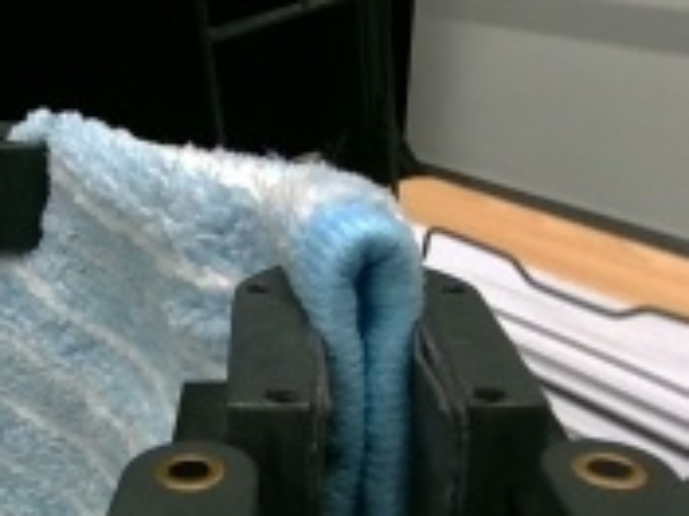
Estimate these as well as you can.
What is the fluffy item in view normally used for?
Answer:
Drying or wiping things
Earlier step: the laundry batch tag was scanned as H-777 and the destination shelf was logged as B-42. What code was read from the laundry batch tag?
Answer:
H-777
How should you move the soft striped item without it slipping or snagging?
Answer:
Keep a firm hold on its folded edge and move slowly so its loose fibres don't catch.
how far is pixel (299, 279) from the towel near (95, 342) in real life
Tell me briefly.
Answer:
Estimated: 81 millimeters.
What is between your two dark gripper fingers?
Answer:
A folded edge of a light blue towel is between the two dark fingers.
